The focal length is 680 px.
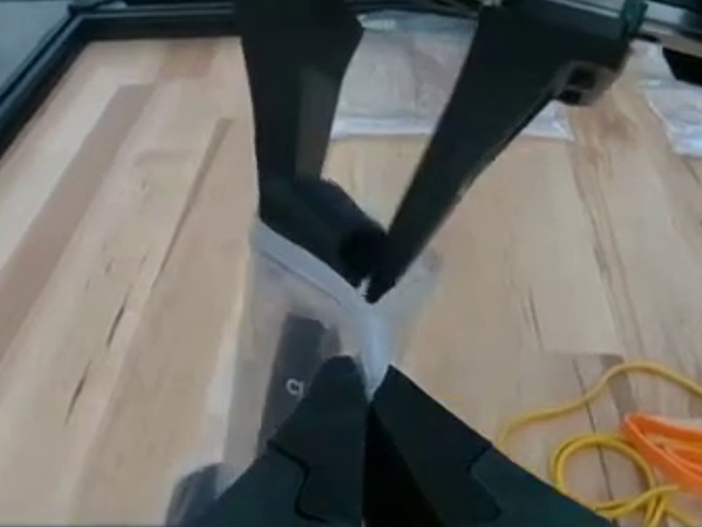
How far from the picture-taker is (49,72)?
498 mm

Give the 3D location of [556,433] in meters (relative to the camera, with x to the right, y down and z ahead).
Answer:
(0.080, 0.066, 0.269)

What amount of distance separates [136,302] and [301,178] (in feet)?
0.652

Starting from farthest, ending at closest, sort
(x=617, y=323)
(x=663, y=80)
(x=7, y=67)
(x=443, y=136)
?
(x=7, y=67), (x=663, y=80), (x=617, y=323), (x=443, y=136)

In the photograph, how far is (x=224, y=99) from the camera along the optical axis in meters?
0.472

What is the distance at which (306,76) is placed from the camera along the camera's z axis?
0.489 feet

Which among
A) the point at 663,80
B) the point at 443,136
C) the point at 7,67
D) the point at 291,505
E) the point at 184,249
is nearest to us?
the point at 291,505

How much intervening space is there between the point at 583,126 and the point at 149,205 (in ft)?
0.876

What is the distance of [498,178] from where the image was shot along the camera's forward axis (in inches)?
15.46

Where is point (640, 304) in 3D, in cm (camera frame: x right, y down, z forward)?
(13.1, 1.9, 31.8)

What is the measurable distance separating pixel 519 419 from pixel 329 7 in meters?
0.189

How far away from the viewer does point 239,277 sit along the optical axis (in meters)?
0.339

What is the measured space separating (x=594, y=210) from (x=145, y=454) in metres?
0.258

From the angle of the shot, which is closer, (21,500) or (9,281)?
(21,500)

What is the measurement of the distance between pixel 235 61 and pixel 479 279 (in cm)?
28.5

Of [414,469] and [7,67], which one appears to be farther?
[7,67]

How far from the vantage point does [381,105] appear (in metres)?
0.456

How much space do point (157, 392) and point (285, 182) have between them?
6.51 inches

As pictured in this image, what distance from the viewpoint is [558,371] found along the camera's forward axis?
29.1 centimetres

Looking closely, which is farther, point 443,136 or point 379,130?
point 379,130

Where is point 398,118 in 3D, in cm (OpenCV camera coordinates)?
(2.9, -9.3, 44.2)

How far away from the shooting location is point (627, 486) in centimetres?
25.2

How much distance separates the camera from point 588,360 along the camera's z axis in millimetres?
296
